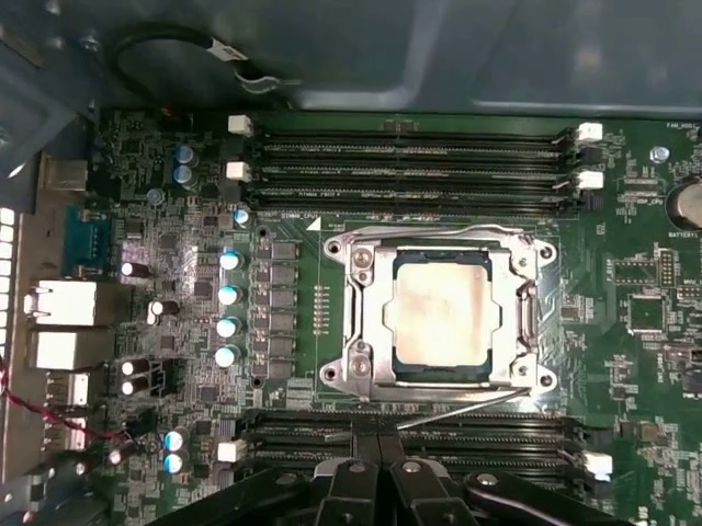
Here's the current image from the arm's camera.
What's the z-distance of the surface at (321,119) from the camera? approximately 19.7 cm
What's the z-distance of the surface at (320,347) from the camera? approximately 19.1 cm
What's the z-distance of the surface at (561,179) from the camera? approximately 18.9 cm
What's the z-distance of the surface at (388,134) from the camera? approximately 19.3 cm
